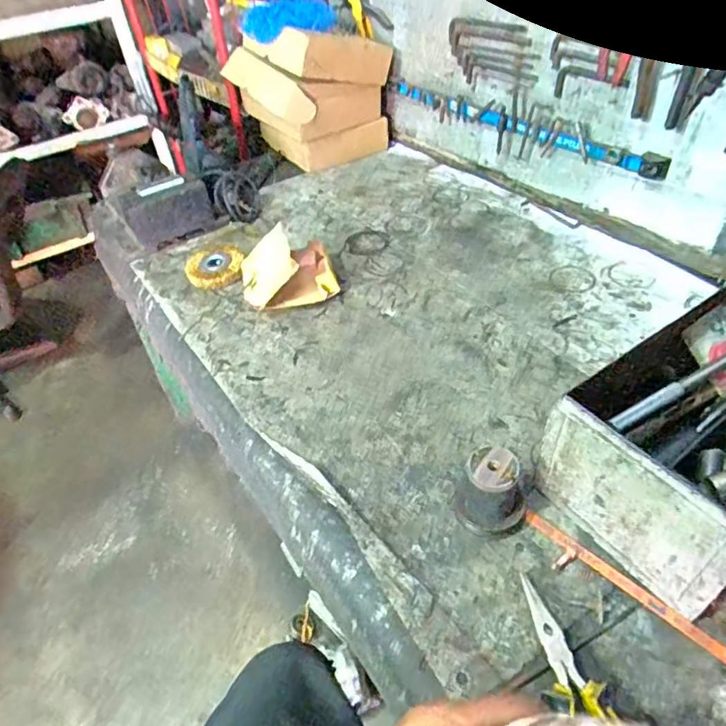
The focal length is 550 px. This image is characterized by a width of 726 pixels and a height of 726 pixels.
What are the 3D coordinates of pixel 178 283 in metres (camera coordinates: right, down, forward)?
(-0.316, -0.135, 0.937)

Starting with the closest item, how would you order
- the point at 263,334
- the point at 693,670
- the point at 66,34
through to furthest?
the point at 693,670, the point at 263,334, the point at 66,34

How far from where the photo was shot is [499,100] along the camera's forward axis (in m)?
0.992

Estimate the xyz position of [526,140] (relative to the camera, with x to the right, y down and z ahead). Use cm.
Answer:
(29.5, -40.2, 99.0)

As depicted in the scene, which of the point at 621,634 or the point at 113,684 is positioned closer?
the point at 621,634

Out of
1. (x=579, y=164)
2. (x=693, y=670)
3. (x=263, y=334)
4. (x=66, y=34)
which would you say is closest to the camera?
(x=693, y=670)

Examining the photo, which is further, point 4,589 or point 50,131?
point 50,131

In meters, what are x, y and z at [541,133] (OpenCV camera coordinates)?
(0.310, -0.400, 0.956)

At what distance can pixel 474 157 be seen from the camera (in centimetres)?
112.9

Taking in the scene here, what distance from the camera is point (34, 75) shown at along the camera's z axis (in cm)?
176.4

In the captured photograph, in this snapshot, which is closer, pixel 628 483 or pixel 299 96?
pixel 628 483

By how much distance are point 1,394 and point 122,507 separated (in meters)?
0.635

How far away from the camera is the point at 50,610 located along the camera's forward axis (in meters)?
1.154

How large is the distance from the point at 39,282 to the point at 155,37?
38.02 inches

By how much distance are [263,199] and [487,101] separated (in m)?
0.466

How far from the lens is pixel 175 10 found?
1731 millimetres

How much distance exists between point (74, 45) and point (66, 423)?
121.9 cm

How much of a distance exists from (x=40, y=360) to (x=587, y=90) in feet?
5.474

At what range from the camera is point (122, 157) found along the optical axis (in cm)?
113.6

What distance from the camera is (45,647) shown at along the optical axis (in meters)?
1.098

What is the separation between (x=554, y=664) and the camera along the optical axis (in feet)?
1.551

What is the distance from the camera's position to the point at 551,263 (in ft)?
2.985

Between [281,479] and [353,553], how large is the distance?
0.134 metres
